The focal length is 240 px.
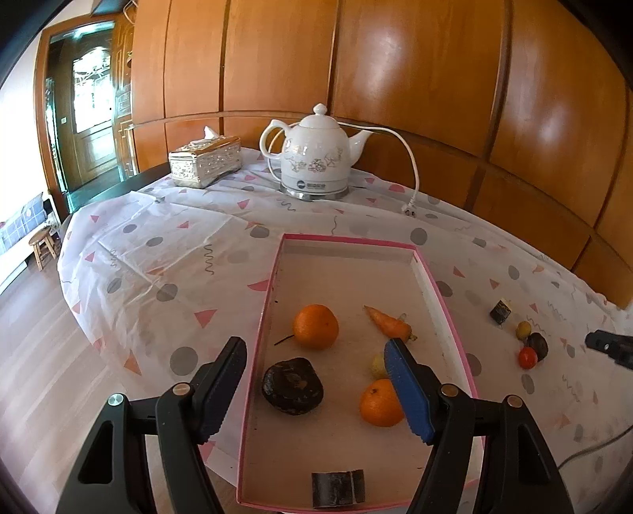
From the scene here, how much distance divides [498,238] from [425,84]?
1.207ft

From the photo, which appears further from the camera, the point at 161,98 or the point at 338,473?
the point at 161,98

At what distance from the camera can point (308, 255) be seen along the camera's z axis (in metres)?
0.320

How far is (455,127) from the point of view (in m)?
0.378

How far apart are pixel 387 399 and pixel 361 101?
1.851 feet

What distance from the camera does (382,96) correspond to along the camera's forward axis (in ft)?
1.349

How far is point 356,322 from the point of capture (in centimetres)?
24.5

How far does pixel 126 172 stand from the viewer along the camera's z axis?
5.671 feet

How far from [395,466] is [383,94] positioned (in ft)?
2.010

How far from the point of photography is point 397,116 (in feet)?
1.397

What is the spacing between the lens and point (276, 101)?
0.521m

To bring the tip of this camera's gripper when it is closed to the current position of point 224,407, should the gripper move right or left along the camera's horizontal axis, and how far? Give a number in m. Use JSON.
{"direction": "left", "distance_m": 0.034}

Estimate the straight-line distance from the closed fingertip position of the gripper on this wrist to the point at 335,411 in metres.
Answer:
0.087

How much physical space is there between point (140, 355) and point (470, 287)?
1.426ft

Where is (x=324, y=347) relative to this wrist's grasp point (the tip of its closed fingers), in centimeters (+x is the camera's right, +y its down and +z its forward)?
(0.9, 2.7, 7.1)

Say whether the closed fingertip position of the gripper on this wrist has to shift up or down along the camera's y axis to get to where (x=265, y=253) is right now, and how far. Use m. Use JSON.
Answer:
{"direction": "up", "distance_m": 0.065}

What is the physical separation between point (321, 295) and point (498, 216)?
478 millimetres

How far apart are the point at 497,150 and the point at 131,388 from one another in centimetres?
71.1

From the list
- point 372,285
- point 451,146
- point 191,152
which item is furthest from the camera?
point 191,152

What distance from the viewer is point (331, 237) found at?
0.315m

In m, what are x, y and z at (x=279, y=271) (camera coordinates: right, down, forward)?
(-0.042, -0.005, 0.289)

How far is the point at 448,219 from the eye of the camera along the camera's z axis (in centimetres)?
46.0

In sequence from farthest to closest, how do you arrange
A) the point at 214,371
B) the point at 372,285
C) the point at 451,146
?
the point at 451,146, the point at 372,285, the point at 214,371

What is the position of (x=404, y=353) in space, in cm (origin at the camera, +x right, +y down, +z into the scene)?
(3.9, 3.4, 9.6)

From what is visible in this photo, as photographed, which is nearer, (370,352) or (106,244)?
(370,352)

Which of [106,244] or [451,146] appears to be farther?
[451,146]

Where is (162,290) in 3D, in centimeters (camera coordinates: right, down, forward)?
(-18.5, 1.8, 25.4)
